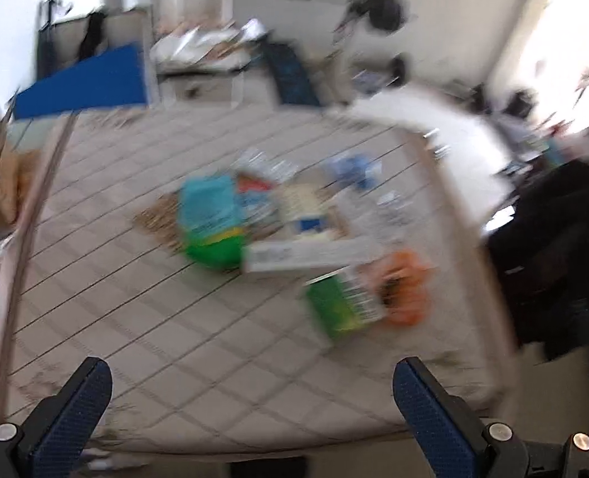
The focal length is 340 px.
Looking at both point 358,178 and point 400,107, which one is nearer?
point 358,178

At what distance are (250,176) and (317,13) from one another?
208.5 cm

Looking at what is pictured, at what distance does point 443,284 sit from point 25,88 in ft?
4.20

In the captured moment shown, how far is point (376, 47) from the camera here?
2.39 metres

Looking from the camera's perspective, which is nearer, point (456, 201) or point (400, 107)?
point (456, 201)

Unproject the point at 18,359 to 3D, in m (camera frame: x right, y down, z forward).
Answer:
(-0.394, 0.172, 0.351)

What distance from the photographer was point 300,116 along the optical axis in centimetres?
78.0

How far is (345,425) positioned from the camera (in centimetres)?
42.0

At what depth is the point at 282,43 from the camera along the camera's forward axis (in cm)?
210.7

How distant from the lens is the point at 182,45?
4.509ft

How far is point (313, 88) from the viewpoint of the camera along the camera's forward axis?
1.94m

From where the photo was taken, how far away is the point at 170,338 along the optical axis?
43.5cm

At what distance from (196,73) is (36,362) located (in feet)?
4.72

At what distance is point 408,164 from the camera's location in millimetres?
764

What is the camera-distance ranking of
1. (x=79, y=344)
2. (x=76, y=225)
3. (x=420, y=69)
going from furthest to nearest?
(x=420, y=69)
(x=76, y=225)
(x=79, y=344)

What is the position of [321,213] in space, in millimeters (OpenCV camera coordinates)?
(49, -46, 613)

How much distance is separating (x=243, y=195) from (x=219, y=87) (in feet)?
5.71

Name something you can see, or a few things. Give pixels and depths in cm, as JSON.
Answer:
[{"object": "green box", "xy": [340, 308], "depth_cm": 43.5}, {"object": "bare quilted mattress", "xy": [147, 327], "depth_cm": 43.5}, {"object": "green wrapper", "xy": [214, 254], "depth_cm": 48.5}, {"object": "long white carton", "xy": [312, 256], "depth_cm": 52.3}, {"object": "orange plastic bag", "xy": [405, 285], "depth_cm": 50.6}, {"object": "teal packet", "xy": [208, 207], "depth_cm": 52.5}]
